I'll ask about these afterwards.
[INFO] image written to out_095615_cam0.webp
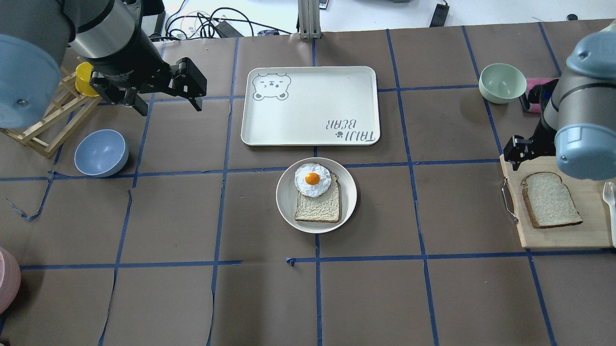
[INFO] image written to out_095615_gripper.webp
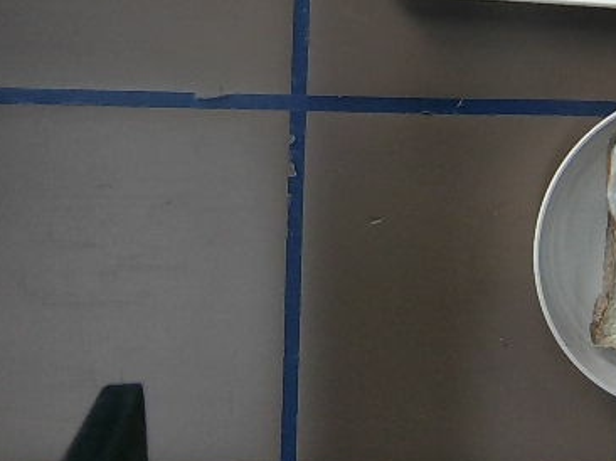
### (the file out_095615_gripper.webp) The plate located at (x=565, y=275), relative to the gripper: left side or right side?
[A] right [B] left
A

